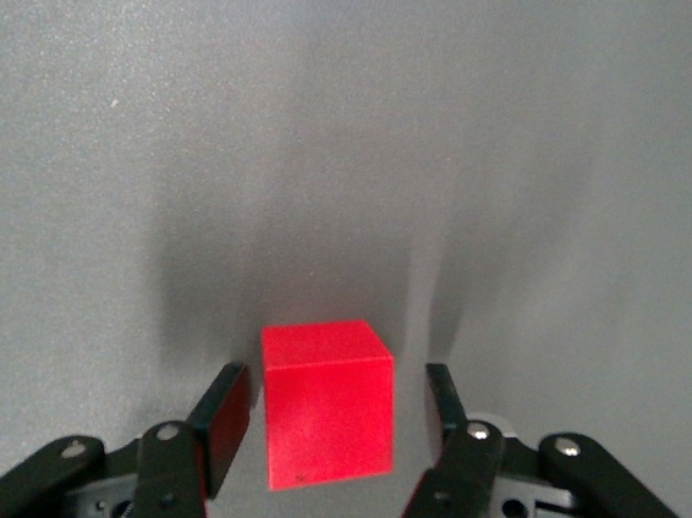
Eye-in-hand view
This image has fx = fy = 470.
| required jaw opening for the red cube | 34 mm. |
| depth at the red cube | 125 mm. |
